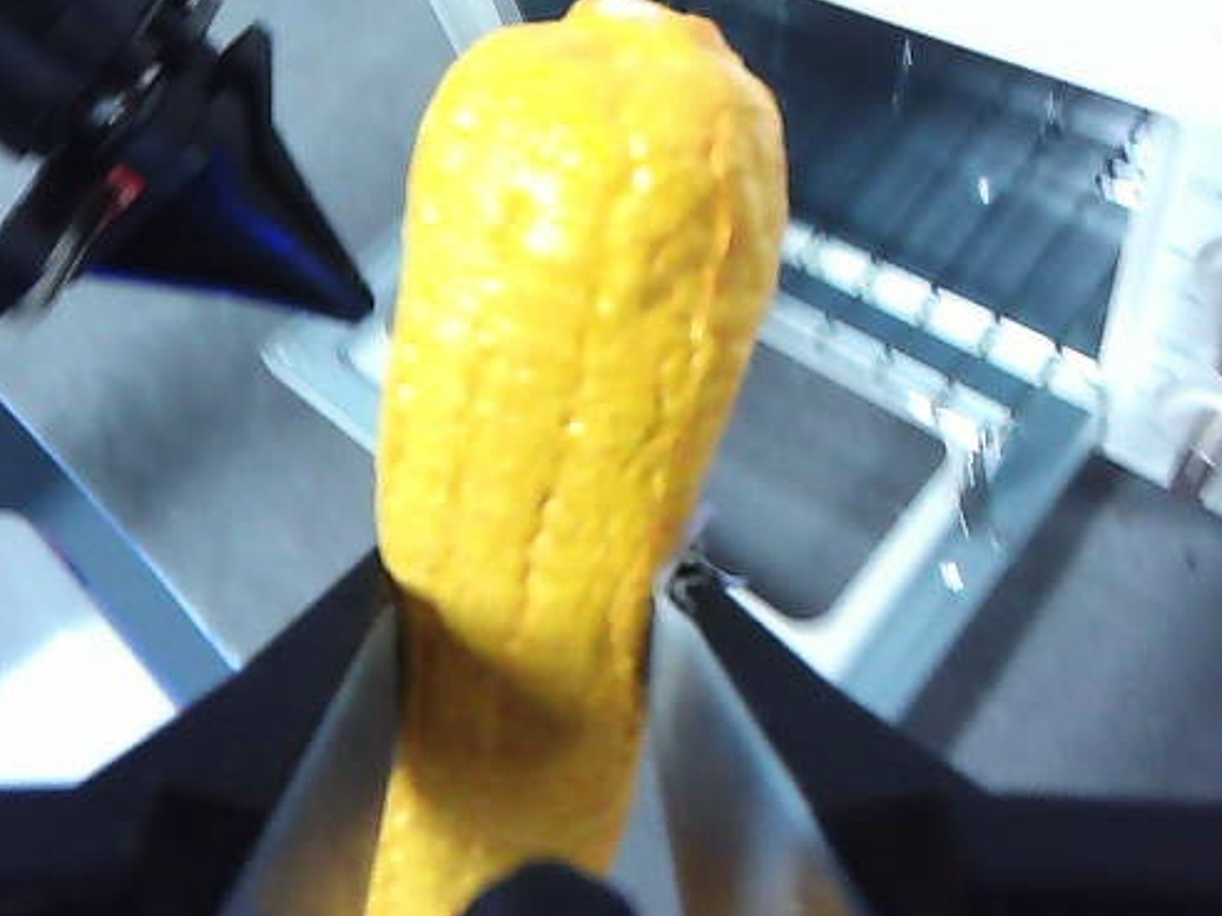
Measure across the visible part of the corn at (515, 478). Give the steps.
Real span ~ 3.3 cm
Edges: (376, 461), (694, 501)
Span in the image = sqrt((694 - 376)**2 + (501 - 461)**2) = 321 px
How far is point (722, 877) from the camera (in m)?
0.10
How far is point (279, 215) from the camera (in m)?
0.35
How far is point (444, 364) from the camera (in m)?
0.10
